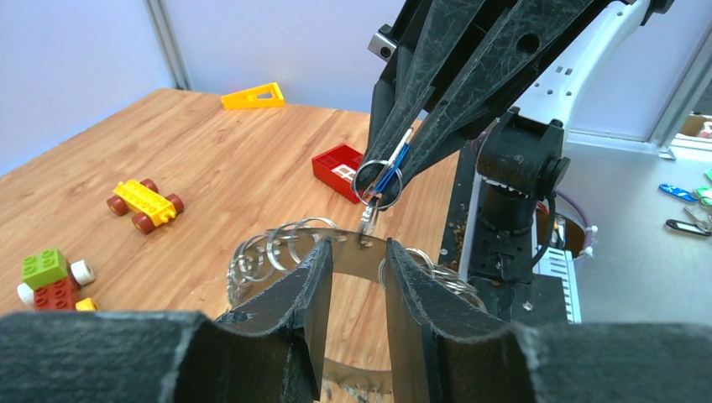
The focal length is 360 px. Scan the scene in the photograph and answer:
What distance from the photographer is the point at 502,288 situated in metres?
0.40

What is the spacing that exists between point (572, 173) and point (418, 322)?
600mm

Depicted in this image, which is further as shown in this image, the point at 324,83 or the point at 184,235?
the point at 324,83

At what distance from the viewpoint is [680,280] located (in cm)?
40.8

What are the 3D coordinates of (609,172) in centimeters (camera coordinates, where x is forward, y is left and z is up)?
(56.9, -39.2, 5.1)

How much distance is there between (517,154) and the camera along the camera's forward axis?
377mm

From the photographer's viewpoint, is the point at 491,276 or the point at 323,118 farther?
the point at 323,118

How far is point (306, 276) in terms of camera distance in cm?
10.1

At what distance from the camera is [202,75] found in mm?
866

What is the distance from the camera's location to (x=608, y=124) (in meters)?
0.65

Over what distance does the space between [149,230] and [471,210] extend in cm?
43.0

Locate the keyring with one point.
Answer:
(280, 247)

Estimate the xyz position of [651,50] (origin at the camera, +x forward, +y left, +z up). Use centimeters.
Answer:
(56.2, -45.4, 24.1)

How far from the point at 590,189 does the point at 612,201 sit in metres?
0.03

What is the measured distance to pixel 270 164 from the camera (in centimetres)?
59.8

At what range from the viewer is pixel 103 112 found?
73.1cm

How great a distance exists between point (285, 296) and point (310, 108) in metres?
0.71
